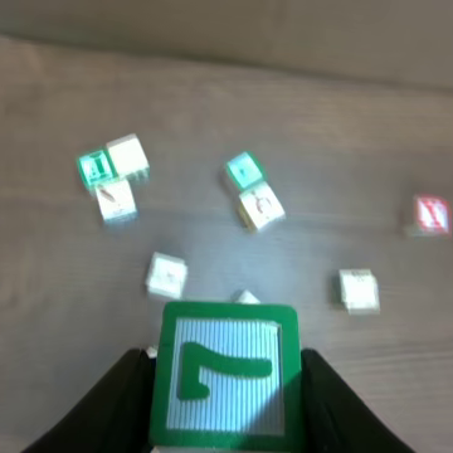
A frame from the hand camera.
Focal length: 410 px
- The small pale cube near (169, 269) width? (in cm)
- approx. 3.2 centimeters
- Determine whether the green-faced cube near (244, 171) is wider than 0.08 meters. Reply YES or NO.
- NO
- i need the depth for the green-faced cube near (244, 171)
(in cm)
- approx. 38.3 centimeters
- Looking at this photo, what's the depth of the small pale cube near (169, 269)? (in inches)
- approx. 14.2 inches
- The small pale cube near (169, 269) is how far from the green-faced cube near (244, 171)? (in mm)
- approx. 114 millimeters
